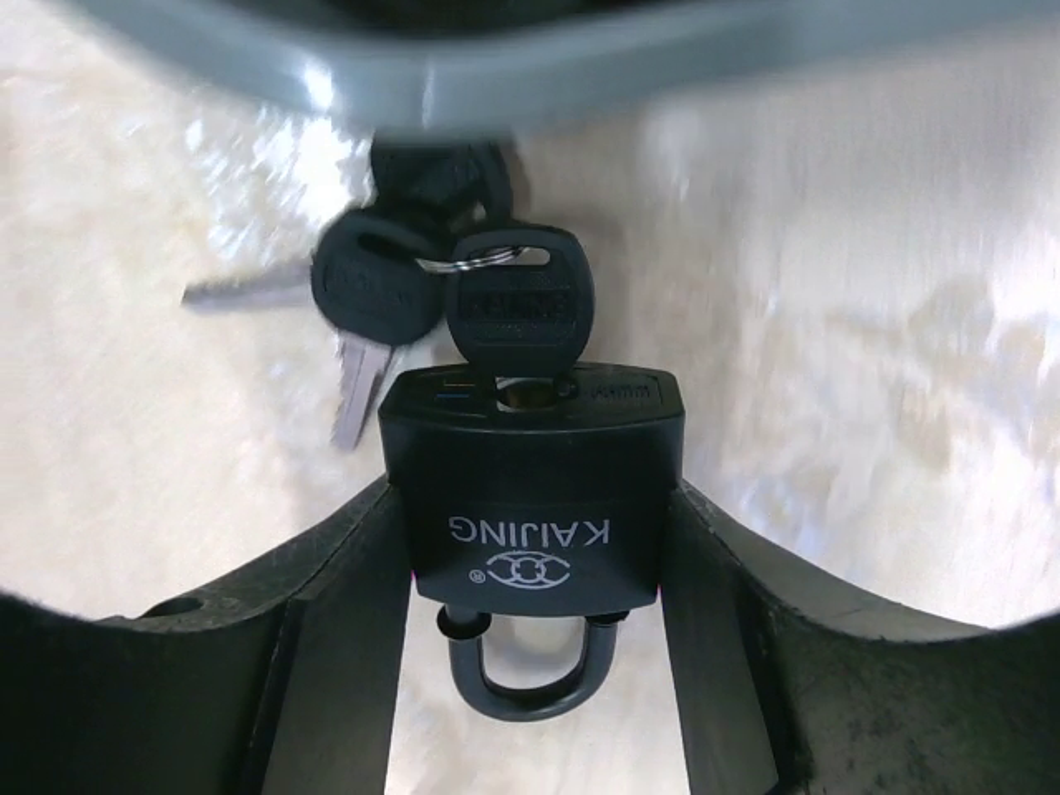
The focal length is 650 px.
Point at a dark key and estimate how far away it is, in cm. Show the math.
Location: (520, 318)
Opposite edges: (520, 224), (520, 375)
Size in the image = 375 − 224 = 151 px
Physical size ≈ 2.7 cm
Distance from the camera = focal length × physical size / size in the image = 650 × 2.7 / 151 = 11.6 cm
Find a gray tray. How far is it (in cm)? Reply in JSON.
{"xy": [322, 57], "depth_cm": 6.7}
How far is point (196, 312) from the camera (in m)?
0.14
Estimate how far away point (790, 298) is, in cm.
14.2
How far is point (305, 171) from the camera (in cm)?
13.2
